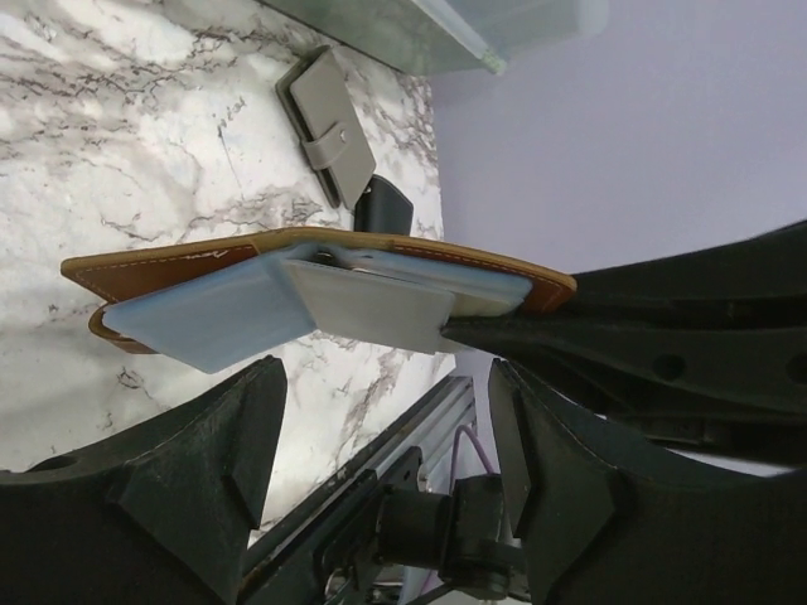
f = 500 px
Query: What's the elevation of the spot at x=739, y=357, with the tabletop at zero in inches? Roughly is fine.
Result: 10 inches
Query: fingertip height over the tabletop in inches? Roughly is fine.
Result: 6 inches
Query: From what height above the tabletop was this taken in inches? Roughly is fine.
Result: 8 inches
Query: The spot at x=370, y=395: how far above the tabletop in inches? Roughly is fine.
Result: 0 inches
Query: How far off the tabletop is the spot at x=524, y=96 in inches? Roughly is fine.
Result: 4 inches
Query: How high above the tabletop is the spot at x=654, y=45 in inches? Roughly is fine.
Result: 10 inches
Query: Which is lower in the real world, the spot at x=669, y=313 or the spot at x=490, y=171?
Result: the spot at x=490, y=171
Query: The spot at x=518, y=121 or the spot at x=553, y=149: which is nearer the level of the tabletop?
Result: the spot at x=518, y=121
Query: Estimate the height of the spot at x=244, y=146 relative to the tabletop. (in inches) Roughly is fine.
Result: 0 inches
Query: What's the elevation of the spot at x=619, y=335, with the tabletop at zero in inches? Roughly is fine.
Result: 8 inches
